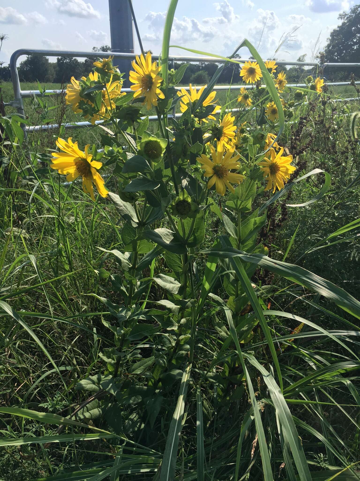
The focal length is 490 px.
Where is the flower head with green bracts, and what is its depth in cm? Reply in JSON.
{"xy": [151, 147], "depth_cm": 89.0}
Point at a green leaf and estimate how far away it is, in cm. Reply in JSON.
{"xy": [293, 183], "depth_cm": 107.9}
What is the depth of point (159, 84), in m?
0.899
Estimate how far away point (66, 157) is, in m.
0.929
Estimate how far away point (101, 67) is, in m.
0.952
